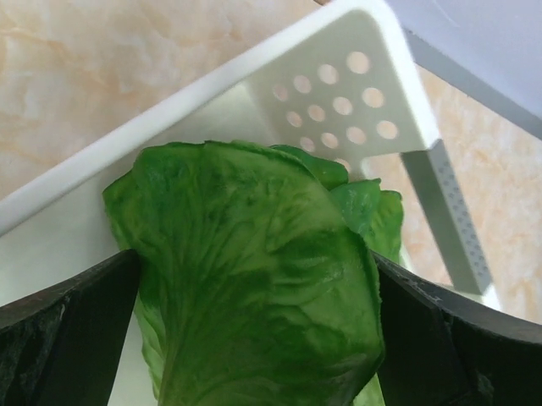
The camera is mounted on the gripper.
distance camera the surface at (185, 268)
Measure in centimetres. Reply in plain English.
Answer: In this image, the depth of the surface at (185, 268) is roughly 10.1 cm.
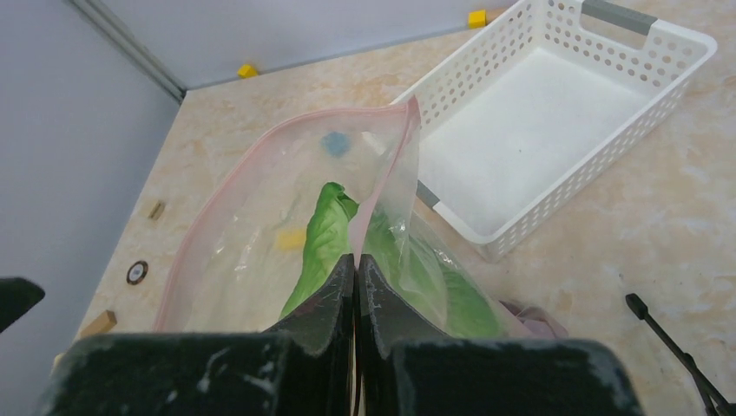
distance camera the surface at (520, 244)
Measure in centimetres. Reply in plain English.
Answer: In this image, the depth of the surface at (520, 244) is roughly 40.1 cm.
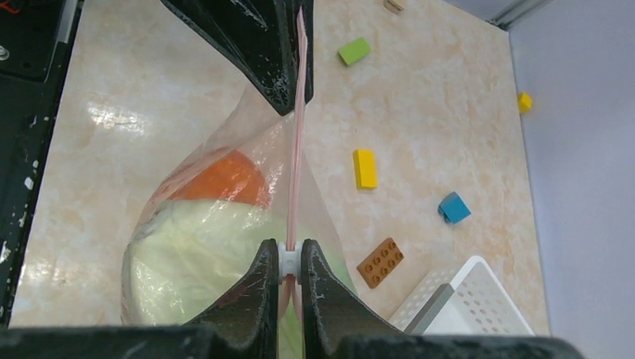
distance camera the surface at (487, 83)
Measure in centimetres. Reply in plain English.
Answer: In this image, the depth of the surface at (487, 83) is roughly 72.8 cm.
